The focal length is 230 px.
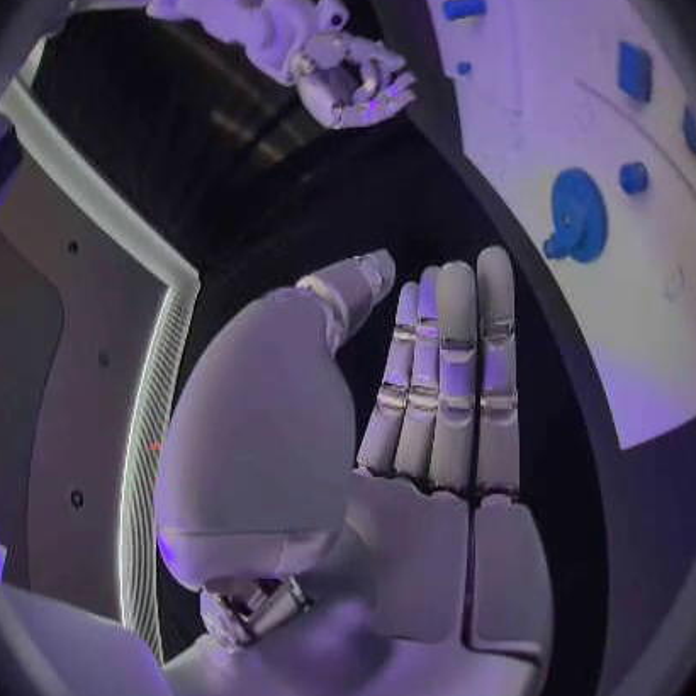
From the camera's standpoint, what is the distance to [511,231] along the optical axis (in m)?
0.250

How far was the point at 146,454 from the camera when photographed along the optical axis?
3.178 feet

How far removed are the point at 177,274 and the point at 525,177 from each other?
2064mm

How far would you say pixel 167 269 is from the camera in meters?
1.444

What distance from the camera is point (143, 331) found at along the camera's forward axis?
1209 millimetres

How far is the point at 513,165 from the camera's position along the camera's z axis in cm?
17.8

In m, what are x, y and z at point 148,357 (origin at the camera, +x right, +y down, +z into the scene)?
(-1.324, 0.057, 1.180)

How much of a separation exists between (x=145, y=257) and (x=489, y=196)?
2.134 metres

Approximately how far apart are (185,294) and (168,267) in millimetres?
262

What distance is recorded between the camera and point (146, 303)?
1282mm

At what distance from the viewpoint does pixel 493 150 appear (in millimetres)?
204

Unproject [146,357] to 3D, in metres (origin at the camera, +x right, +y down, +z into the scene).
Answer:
(-1.338, 0.058, 1.176)

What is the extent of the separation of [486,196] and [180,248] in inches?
82.68

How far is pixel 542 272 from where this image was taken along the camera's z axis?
20.5cm

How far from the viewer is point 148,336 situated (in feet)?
4.020

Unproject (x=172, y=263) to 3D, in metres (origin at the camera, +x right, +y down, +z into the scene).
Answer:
(-1.428, -0.541, 1.487)
